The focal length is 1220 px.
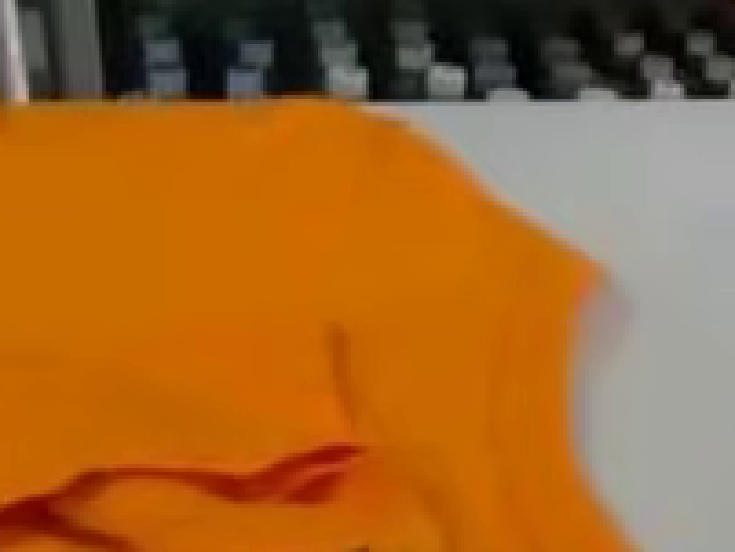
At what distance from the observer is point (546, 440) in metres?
0.287

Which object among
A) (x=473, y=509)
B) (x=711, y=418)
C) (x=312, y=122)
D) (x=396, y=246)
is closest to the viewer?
(x=473, y=509)

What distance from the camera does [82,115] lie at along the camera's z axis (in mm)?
437

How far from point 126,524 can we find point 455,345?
0.098 meters

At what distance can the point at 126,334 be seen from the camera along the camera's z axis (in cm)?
32.6

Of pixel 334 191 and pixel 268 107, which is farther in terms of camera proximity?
pixel 268 107

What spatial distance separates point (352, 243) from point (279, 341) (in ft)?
0.180

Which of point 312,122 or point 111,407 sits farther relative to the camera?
point 312,122

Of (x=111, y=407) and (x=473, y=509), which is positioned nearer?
(x=473, y=509)

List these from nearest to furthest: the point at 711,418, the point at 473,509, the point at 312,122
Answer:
the point at 473,509 → the point at 711,418 → the point at 312,122

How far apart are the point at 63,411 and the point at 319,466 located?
63 millimetres

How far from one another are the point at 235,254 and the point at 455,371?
0.273ft

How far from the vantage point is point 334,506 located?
268 mm

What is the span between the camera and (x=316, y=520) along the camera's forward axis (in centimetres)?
26.3

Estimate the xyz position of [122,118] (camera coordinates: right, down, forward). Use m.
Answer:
(-0.080, -0.053, 0.435)

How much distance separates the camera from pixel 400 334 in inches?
12.81

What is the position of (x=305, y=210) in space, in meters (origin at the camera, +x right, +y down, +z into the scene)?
(-0.017, -0.020, 0.382)

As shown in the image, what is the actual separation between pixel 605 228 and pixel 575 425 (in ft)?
0.338

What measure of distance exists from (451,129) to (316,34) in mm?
674

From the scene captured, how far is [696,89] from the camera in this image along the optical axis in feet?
3.556

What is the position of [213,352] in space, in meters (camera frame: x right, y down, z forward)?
(-0.037, 0.020, 0.319)

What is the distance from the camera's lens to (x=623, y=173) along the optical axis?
415mm

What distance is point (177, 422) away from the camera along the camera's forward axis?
293 mm
